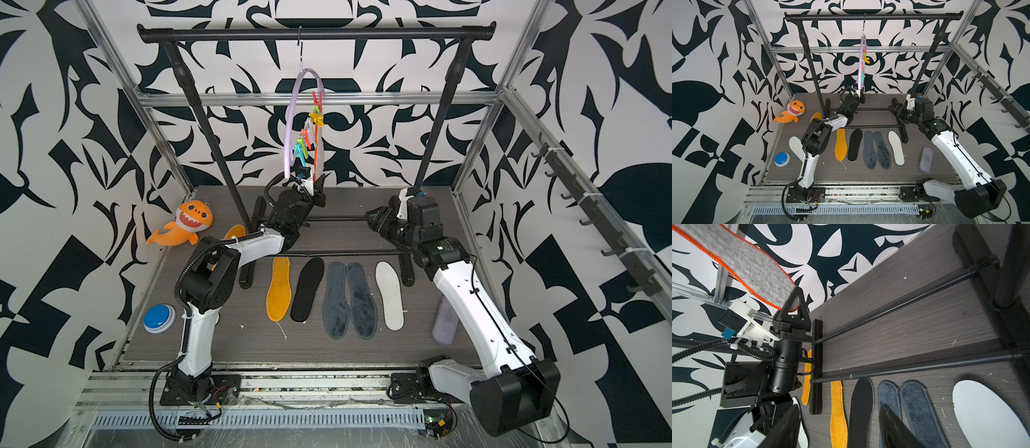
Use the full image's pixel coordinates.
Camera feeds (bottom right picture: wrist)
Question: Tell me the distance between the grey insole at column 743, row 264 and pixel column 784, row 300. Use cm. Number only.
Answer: 8.0

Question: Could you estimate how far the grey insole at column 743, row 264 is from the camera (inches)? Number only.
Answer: 8.1

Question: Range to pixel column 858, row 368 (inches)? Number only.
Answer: 17.2

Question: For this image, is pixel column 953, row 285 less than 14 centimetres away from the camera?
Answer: No.

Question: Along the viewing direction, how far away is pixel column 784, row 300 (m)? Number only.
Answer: 0.248

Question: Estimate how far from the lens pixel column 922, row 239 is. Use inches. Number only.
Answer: 15.1

